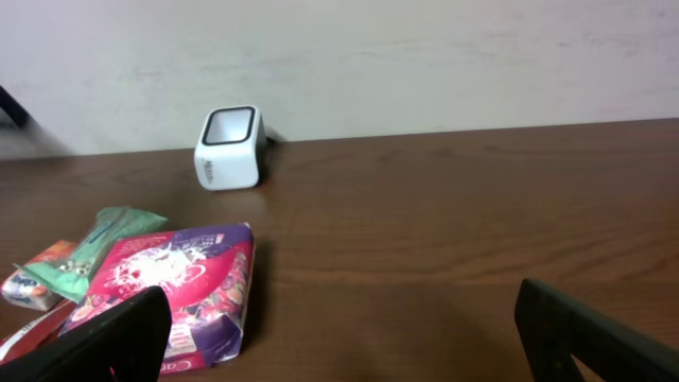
Do I correct left or right to get aligned with the green wipes pack near (65, 275)?
=> left
How far is the purple-and-red packet near (194, 260) from where the fingertips are, in cm?
=> around 22 cm
